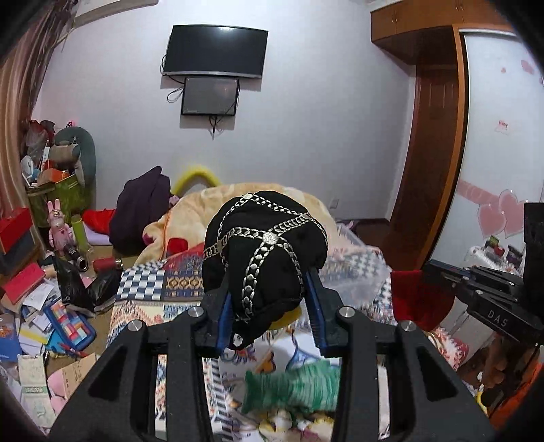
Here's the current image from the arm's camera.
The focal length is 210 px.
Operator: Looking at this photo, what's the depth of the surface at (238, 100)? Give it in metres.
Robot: It's 1.39 metres away.
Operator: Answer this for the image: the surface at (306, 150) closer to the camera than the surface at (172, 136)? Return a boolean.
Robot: false
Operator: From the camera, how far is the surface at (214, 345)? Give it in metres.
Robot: The camera is 0.06 metres from the surface at (214, 345).
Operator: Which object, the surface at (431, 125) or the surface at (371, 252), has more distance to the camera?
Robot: The surface at (431, 125) is deeper.
